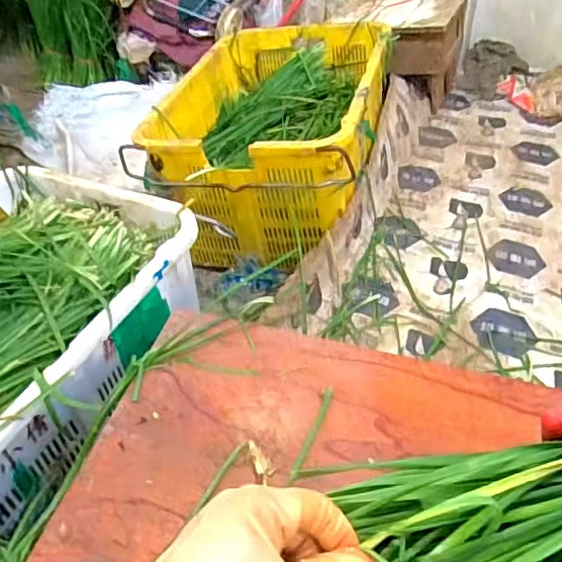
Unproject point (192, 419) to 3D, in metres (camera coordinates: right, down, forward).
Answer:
(-0.101, 0.159, 0.661)

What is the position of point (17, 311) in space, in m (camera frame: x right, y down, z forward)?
(-0.400, 0.047, 0.878)

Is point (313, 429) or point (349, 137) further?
point (349, 137)

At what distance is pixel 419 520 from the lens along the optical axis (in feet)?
1.02

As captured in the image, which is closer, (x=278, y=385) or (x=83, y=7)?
(x=278, y=385)

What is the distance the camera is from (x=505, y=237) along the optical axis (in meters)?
1.50

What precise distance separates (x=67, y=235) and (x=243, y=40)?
1027mm

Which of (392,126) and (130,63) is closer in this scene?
(392,126)

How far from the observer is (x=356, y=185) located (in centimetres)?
132.3

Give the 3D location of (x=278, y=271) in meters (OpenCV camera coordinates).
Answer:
(-0.006, -0.023, 1.367)

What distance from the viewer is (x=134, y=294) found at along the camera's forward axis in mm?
840

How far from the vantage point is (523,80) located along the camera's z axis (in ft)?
6.97

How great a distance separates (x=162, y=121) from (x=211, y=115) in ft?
1.08

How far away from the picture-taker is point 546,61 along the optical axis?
2198 mm

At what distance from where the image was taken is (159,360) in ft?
2.33

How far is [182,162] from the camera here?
1.25 metres

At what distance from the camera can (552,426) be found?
33.5 centimetres

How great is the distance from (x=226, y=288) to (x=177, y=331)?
61.9 cm

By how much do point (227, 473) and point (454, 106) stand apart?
1762 millimetres

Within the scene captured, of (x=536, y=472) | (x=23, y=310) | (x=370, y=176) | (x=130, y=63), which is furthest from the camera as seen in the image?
(x=130, y=63)

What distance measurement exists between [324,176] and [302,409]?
625 mm

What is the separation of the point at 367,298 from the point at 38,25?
1.71 m

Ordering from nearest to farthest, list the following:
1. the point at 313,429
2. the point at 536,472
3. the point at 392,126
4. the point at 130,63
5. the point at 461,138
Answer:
the point at 536,472 → the point at 313,429 → the point at 392,126 → the point at 461,138 → the point at 130,63
